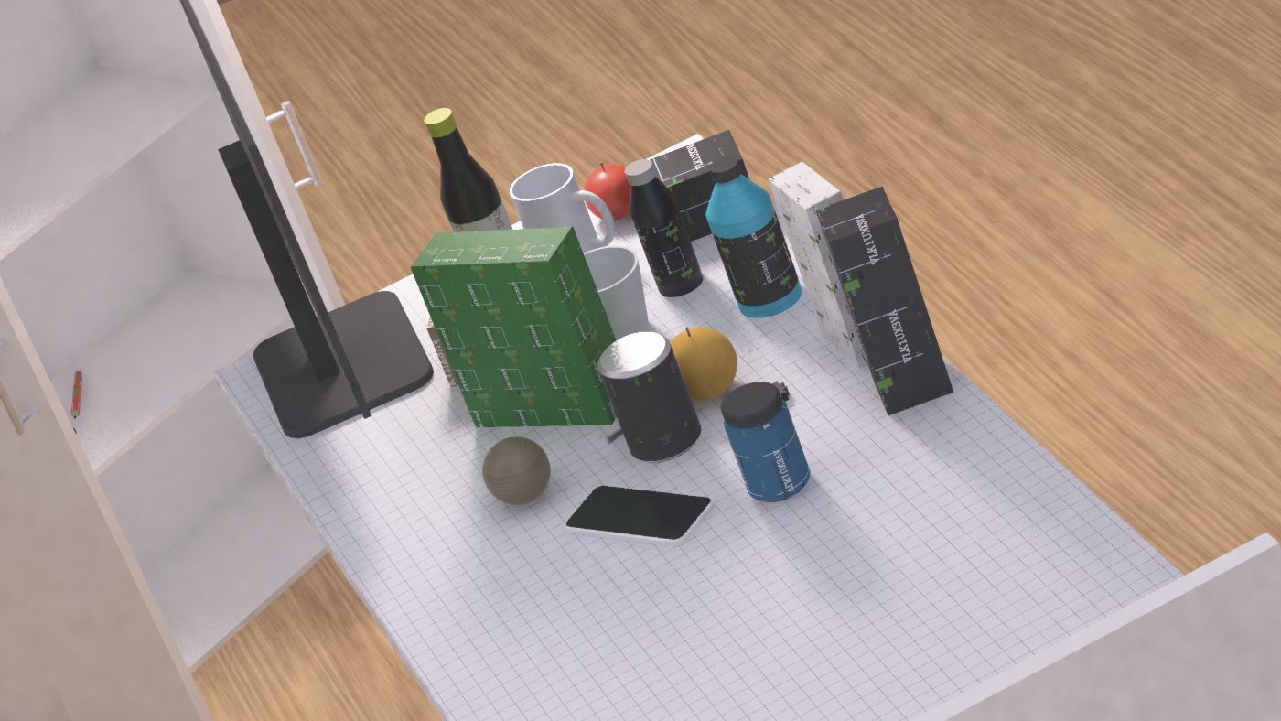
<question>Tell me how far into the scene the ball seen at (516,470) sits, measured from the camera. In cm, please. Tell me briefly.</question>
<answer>About 360 cm.</answer>
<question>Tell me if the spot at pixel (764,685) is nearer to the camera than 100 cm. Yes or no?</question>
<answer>No</answer>
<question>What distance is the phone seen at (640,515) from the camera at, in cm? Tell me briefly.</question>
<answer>Maybe 355 cm.</answer>
